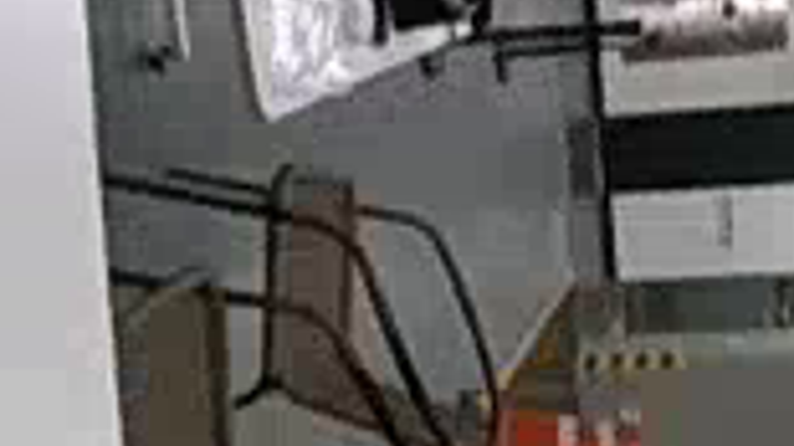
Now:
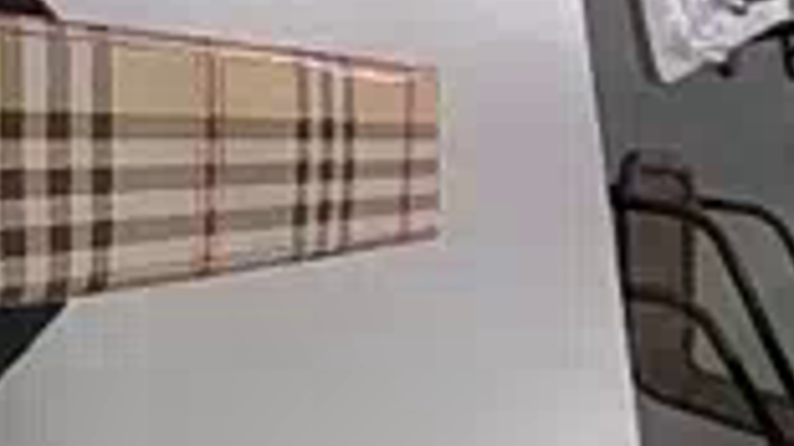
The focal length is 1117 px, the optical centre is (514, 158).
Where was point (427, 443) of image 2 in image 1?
out of view
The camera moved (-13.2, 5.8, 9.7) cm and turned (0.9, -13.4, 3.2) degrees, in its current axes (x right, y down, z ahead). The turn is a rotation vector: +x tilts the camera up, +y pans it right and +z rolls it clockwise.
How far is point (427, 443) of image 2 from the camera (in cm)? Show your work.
In image 1: out of view, so can't triangulate
Estimated depth ≈ 41.9 cm
